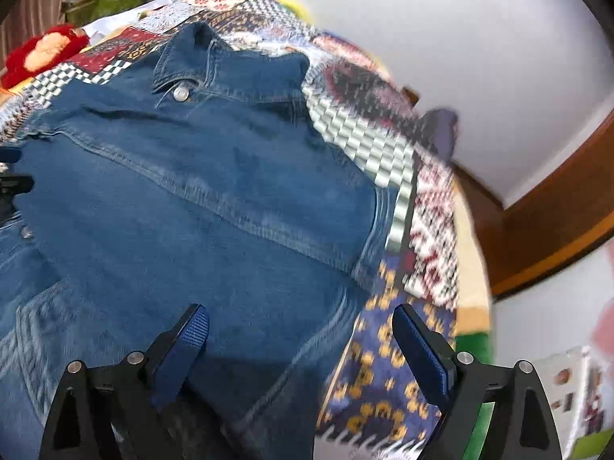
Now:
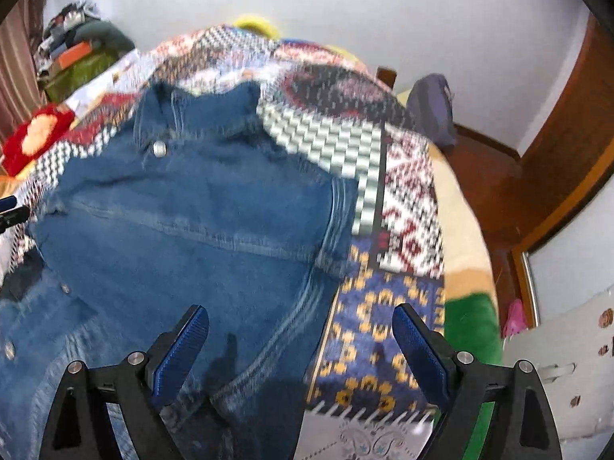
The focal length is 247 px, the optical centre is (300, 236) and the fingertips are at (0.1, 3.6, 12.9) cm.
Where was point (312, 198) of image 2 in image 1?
[352, 200]
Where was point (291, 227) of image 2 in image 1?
[329, 227]
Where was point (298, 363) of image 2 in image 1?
[317, 385]
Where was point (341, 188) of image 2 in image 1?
[385, 198]
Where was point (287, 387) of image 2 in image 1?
[305, 413]
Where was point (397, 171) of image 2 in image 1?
[425, 194]
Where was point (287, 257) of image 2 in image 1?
[325, 260]
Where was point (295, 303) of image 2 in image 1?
[328, 317]
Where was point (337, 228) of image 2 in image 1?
[376, 240]
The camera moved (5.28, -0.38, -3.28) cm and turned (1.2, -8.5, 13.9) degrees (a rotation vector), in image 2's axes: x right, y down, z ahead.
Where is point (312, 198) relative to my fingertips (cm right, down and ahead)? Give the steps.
Same point in image 1: (352, 200)
Lens distortion: small
Without the rotation = (352, 200) rotated by (-1.2, 8.5, -13.9) degrees = (381, 187)
Disparity in x = 381 - 312 = 69 px
Pixels from centre = 381 - 300 = 81 px
Depth = (focal length × move right - pixels from centre × move ahead) / disparity = (247 × 5.28 - 81 × (-3.28)) / 69 = (1304.16 - (-265.68)) / 69 = 1569.84 / 69 = 22.8 cm
Right of the camera = (x - centre x) × depth / focal length = (312 - 300) × 22.8 / 247 = 1.1 cm
Down from the camera = (y - centre y) × depth / focal length = (198 - 236) × 22.8 / 247 = -3.5 cm
Offset = (right, down, depth) - fingertips = (1.1, -3.5, 22.8) - (0.1, 3.6, 12.9) = (1.0, -7.1, 9.9) cm
Would closing now pinch that exact spot? no
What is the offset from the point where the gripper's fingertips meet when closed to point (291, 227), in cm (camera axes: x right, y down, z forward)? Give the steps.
Same point in image 1: (329, 227)
Lens distortion: small
Without the rotation = (329, 227) rotated by (-1.2, 8.5, -13.9) degrees = (364, 221)
Disparity in x = 364 - 291 = 73 px
Pixels from centre = 364 - 300 = 64 px
Depth = (focal length × move right - pixels from centre × move ahead) / disparity = (247 × 5.28 - 64 × (-3.28)) / 73 = (1304.16 - (-209.92)) / 73 = 1514.08 / 73 = 20.7 cm
Right of the camera = (x - centre x) × depth / focal length = (291 - 300) × 20.7 / 247 = -0.8 cm
Down from the camera = (y - centre y) × depth / focal length = (227 - 236) × 20.7 / 247 = -0.8 cm
Offset = (right, down, depth) - fingertips = (-0.8, -0.8, 20.7) - (0.1, 3.6, 12.9) = (-0.9, -4.4, 7.8) cm
Would closing now pinch that exact spot? no
